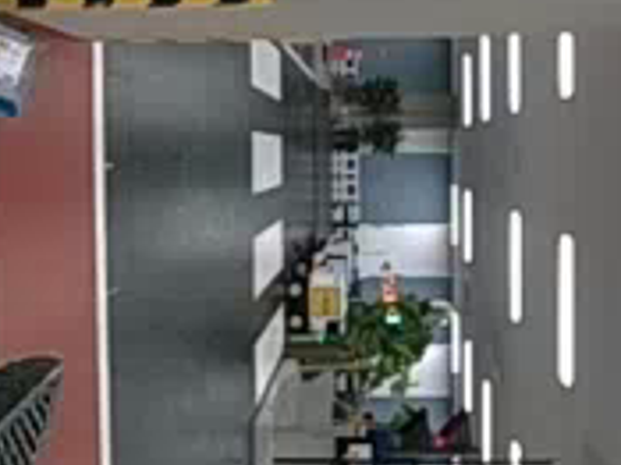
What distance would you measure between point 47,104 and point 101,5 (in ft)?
1.877

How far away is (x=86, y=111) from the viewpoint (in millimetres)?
2954

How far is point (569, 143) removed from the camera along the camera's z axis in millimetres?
6236

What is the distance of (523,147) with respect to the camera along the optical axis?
322.08 inches

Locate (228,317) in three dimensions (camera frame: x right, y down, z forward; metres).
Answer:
(-0.585, 0.616, 5.783)

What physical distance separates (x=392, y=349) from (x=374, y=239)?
11.852ft

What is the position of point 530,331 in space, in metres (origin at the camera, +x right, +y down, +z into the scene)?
(2.230, 0.996, 7.723)

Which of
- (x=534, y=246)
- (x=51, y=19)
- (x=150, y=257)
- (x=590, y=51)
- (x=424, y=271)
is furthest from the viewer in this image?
(x=424, y=271)

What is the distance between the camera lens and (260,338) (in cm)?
735.9

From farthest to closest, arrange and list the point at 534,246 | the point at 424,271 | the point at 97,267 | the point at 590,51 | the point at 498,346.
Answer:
the point at 424,271
the point at 498,346
the point at 534,246
the point at 590,51
the point at 97,267

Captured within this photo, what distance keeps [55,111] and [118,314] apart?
41.23 inches

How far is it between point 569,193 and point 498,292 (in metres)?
3.463

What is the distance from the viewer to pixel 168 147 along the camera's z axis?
4116 mm

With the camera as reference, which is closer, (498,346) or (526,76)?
(526,76)

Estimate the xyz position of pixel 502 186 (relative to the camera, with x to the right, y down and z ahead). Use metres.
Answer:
(2.407, -0.581, 9.472)

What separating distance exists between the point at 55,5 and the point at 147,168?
63.73 inches

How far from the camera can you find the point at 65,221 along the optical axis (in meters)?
2.772

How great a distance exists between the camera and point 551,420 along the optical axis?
696.7cm

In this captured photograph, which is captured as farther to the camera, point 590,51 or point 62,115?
point 590,51

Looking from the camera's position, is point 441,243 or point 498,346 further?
point 441,243

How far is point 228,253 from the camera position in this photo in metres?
5.768

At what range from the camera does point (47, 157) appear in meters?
2.602

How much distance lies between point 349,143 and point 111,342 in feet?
31.533
